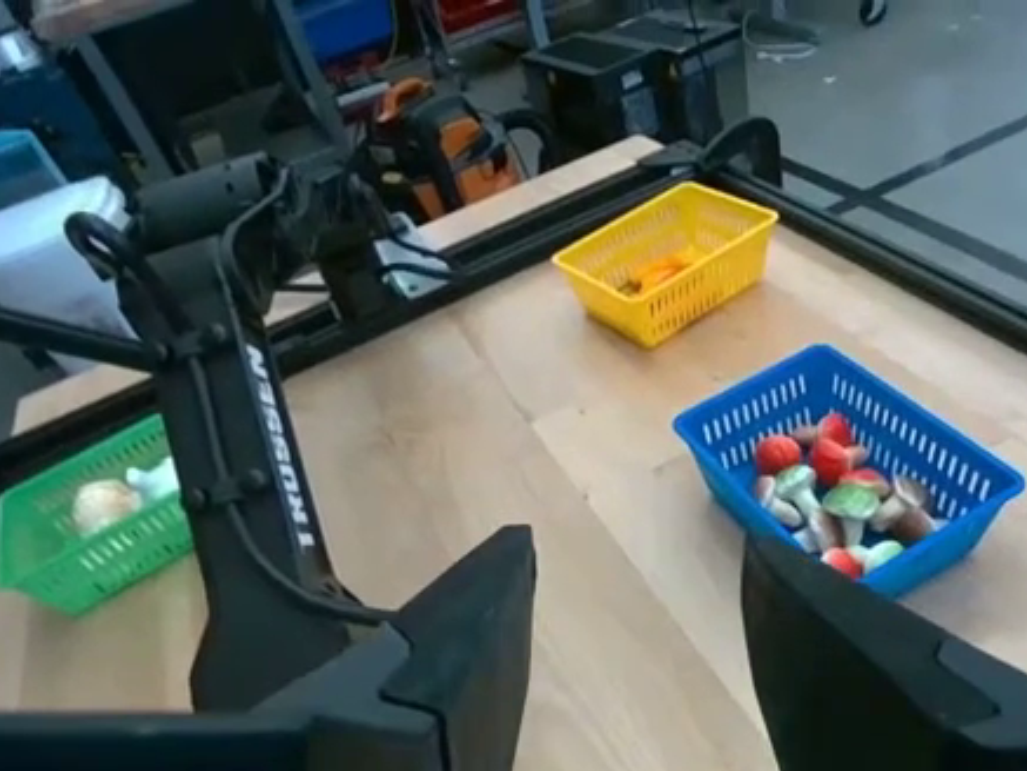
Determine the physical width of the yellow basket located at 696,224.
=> Approximately 16.2 cm.
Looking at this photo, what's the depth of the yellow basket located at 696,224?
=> Its depth is about 67.4 cm.
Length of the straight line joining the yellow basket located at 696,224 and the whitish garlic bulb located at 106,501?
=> Just about 51.6 cm.
